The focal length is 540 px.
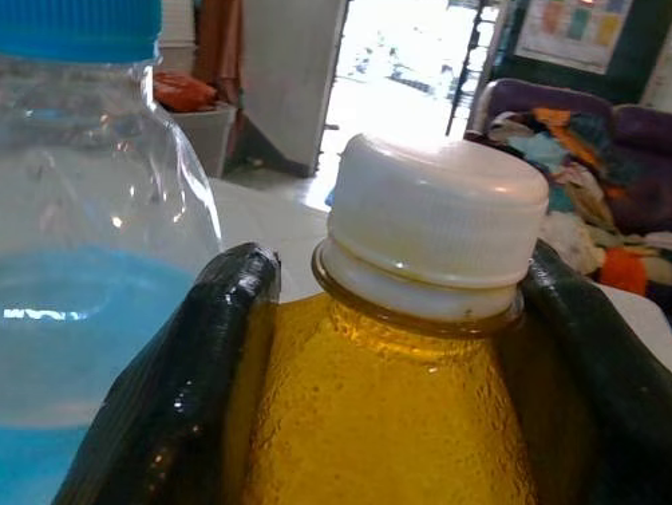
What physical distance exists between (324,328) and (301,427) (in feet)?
0.04

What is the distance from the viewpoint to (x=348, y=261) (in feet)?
0.24

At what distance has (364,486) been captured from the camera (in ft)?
0.23

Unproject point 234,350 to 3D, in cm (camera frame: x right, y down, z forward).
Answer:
(-1.2, 1.2, 6.5)

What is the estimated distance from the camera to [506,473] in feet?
0.23

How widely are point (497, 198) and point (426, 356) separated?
0.02m

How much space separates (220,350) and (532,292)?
1.66 inches

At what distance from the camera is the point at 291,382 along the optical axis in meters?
0.07

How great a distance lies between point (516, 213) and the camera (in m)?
0.06

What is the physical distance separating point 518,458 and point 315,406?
1.09 inches

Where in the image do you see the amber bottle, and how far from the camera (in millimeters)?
(394, 453), 70 millimeters

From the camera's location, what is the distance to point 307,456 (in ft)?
0.23

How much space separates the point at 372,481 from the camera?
0.07 meters

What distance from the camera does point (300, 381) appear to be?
74 mm

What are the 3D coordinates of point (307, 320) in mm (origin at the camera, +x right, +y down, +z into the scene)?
(-4, 10, 79)
